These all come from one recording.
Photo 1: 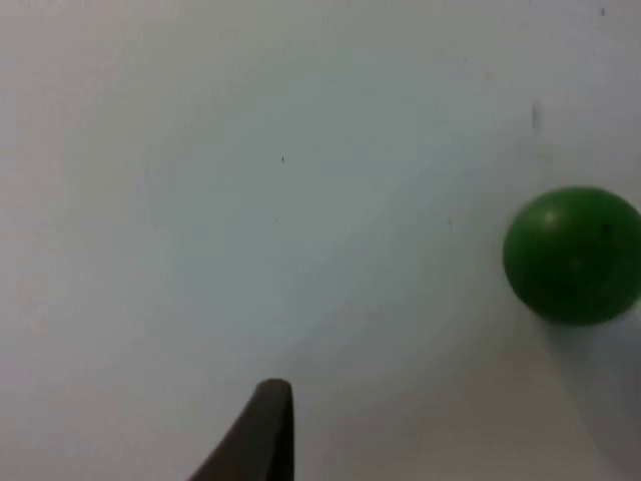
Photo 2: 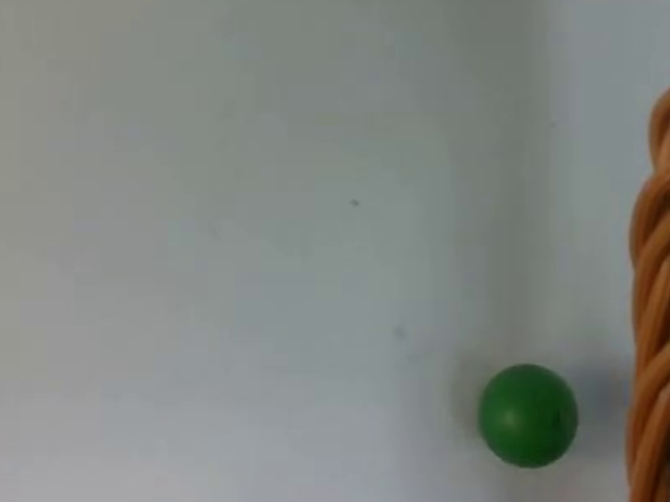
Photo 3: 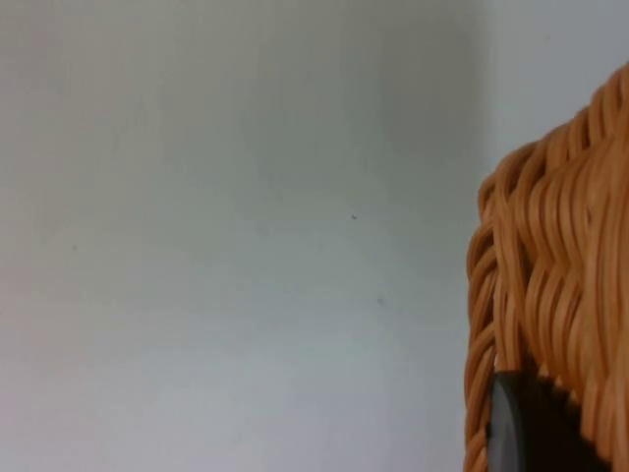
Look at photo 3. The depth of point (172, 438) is 35.4 cm.
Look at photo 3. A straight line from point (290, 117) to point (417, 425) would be 23.2 cm long.
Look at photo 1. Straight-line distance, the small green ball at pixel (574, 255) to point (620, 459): 7.1 cm.
